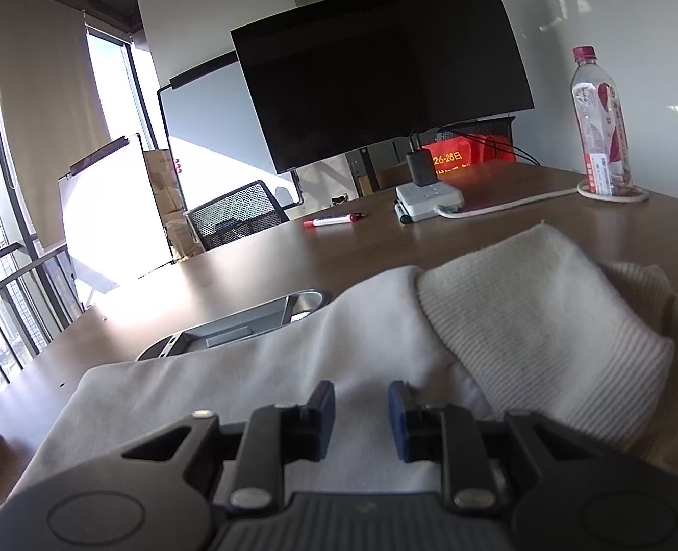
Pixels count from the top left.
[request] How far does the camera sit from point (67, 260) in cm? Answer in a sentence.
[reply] From the lens, point (67, 260) is about 180 centimetres away.
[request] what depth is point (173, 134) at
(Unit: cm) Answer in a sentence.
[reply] The camera depth at point (173, 134) is 181 centimetres.
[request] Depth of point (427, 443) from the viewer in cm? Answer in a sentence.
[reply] The camera is separated from point (427, 443) by 9 centimetres.
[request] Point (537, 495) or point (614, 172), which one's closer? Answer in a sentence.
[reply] When point (614, 172) and point (537, 495) are compared by distance to the camera, the closer is point (537, 495).
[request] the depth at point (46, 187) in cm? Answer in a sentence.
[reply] Along the camera's viewing axis, point (46, 187) is 181 centimetres out.
